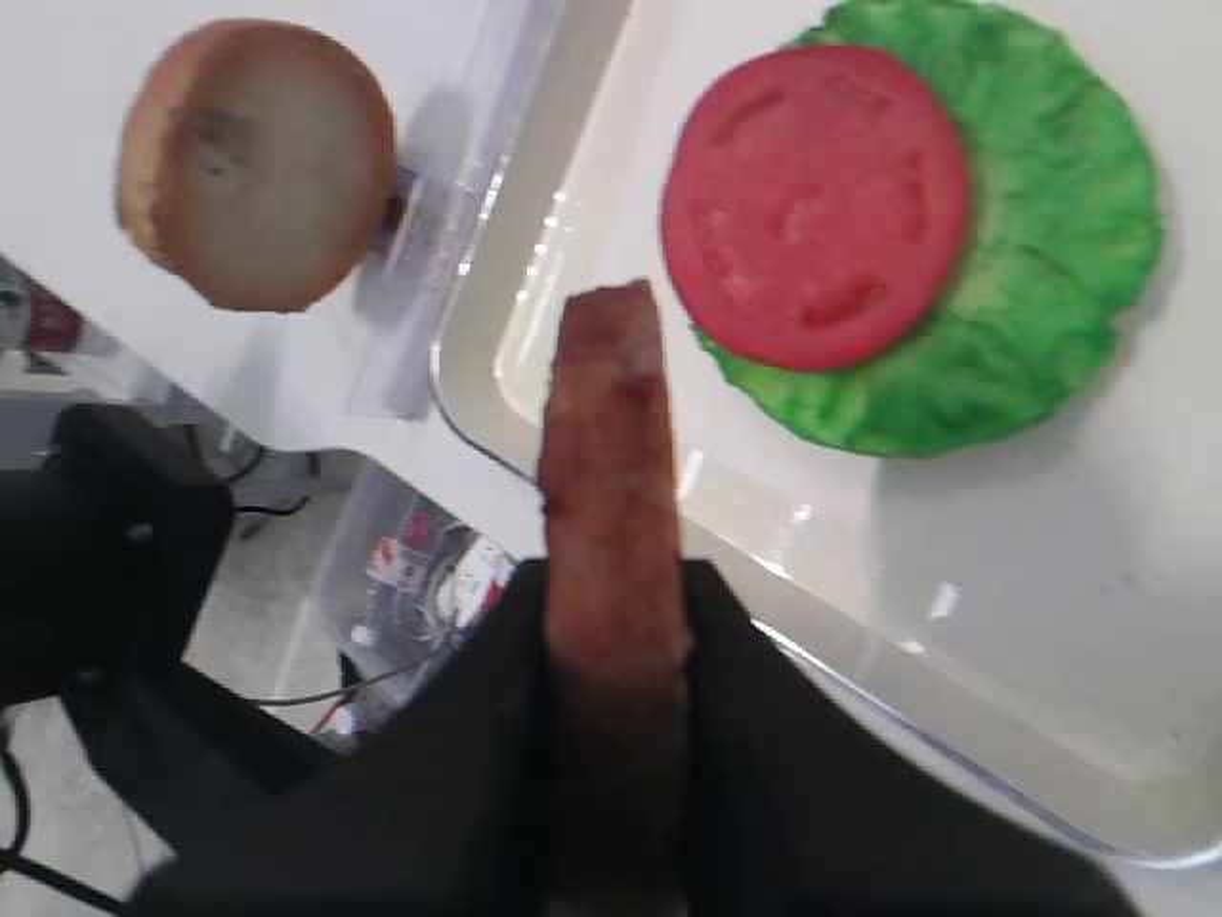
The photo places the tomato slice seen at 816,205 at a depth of 244 mm.
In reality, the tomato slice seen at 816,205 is 79 mm wide.
